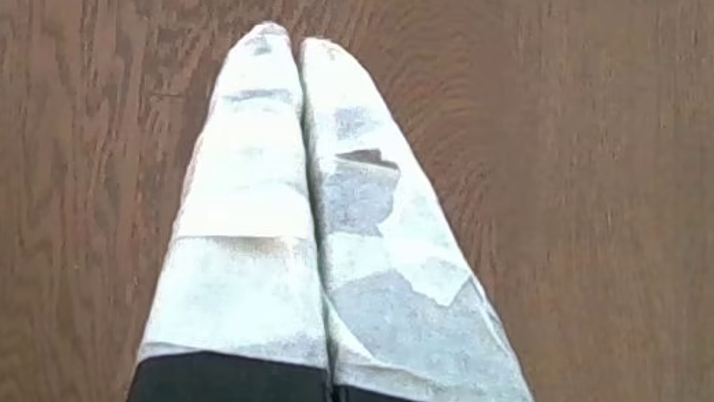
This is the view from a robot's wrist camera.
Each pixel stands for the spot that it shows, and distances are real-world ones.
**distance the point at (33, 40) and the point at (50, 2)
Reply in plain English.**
Straight line: 3.2 cm.

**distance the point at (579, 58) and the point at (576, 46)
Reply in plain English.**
Straight line: 1.0 cm.

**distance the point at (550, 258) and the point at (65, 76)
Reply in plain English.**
Straight line: 37.4 cm.

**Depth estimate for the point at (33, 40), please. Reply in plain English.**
The point at (33, 40) sits about 61.2 cm away.

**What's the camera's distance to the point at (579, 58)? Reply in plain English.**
68.7 cm or so.

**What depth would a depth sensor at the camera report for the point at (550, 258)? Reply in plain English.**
Maybe 67.5 cm.

